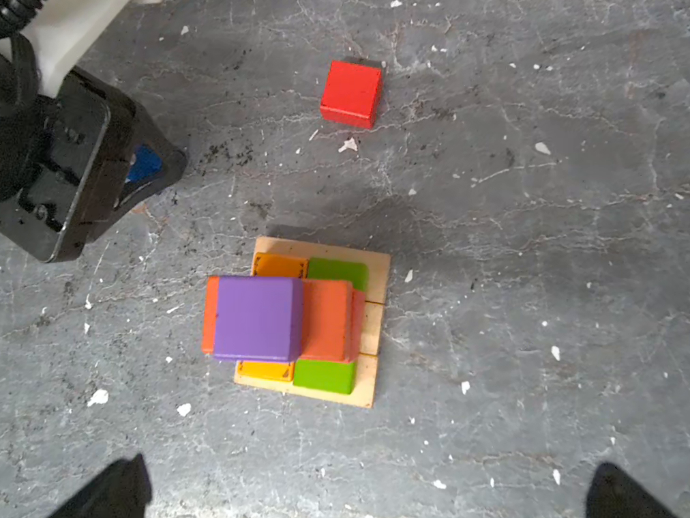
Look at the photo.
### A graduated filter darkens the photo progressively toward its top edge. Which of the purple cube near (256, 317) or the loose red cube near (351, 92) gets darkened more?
The loose red cube

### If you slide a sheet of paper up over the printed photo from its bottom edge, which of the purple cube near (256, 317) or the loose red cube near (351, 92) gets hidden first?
The purple cube

